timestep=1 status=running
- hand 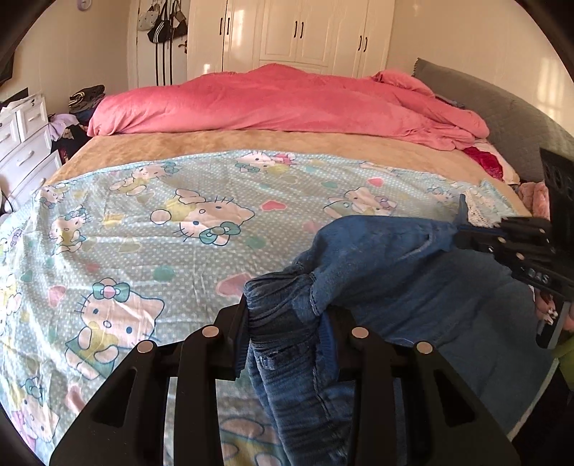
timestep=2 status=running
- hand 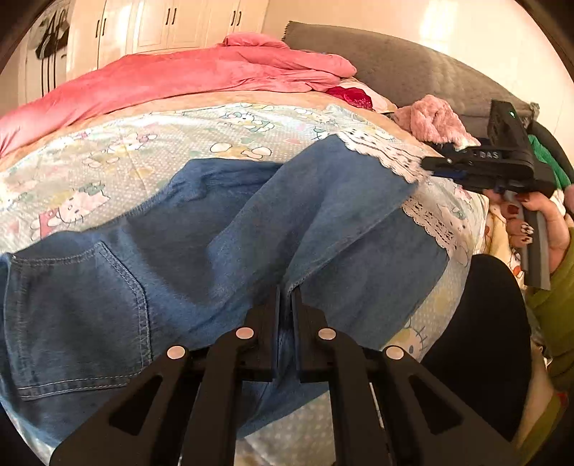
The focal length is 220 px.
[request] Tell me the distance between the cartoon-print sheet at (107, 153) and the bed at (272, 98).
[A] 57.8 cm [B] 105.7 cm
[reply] [A] 57.8 cm
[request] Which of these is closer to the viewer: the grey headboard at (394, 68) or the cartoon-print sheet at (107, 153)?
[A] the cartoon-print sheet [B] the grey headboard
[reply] [A] the cartoon-print sheet
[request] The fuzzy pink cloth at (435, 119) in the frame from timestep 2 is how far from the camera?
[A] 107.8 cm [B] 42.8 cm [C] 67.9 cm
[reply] [C] 67.9 cm
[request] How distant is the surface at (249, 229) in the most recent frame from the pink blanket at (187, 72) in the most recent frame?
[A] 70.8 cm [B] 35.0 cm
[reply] [A] 70.8 cm
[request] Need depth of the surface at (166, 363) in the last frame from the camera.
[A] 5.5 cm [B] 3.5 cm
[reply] [A] 5.5 cm
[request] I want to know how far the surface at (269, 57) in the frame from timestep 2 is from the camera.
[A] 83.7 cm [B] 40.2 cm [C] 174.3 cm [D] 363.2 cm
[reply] [A] 83.7 cm
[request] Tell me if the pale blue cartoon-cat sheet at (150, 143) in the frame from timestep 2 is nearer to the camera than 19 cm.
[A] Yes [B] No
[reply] [B] No
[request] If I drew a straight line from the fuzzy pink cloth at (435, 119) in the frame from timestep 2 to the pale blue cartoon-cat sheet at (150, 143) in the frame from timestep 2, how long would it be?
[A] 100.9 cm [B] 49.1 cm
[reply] [A] 100.9 cm
